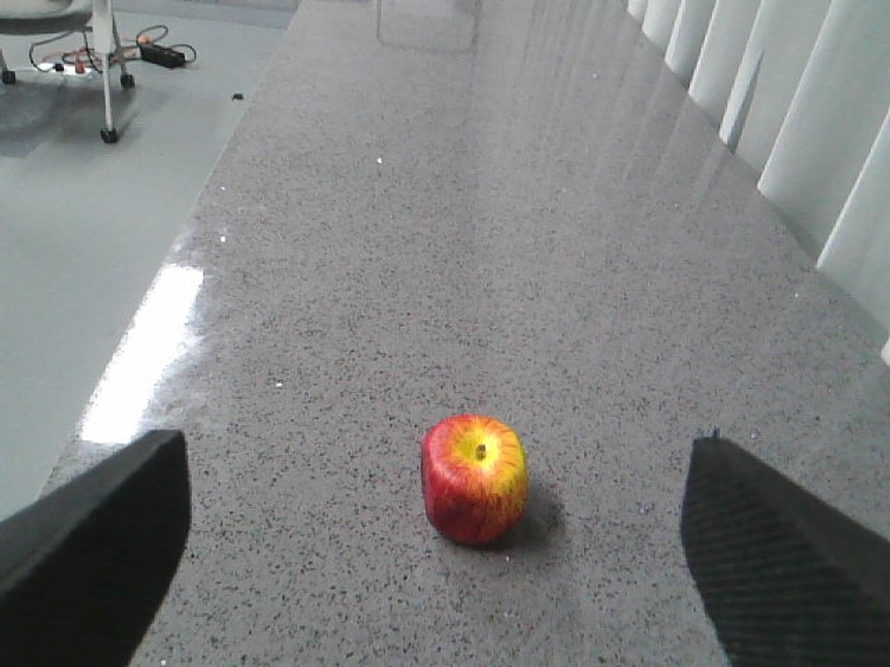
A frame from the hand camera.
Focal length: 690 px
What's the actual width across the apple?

6.2 cm.

